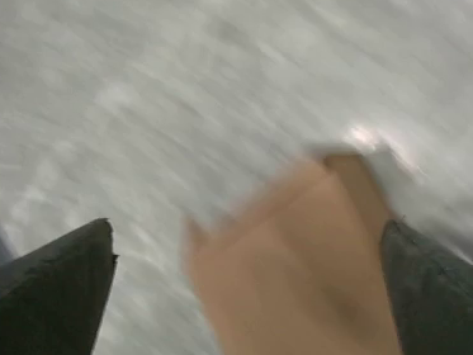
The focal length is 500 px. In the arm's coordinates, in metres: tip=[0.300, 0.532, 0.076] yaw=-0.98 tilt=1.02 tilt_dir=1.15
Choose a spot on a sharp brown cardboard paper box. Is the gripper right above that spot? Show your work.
Sharp brown cardboard paper box: at (287, 280)
Where the gripper would land: (293, 223)
Error right in the picture: about -0.005 m
Error up in the picture: about -0.021 m
Picture right, in the arm's axes = (cos(yaw), sin(yaw)) = (cos(-0.98), sin(-0.98)) = (0.557, -0.830)
Picture up, in the arm's axes = (-sin(yaw), cos(yaw)) = (0.830, 0.557)
Move = error right * picture right + error up * picture up = -0.005 * (0.557, -0.830) + (-0.021) * (0.830, 0.557) = (-0.020, -0.008) m
Target = tip + move = (0.300, 0.532) + (-0.020, -0.008) = (0.280, 0.524) m
Distance to move = sqrt((-0.020)^2 + (-0.008)^2) = 0.022 m
Lined up (within 0.02 m)? 0.022 >= 0.02, so no
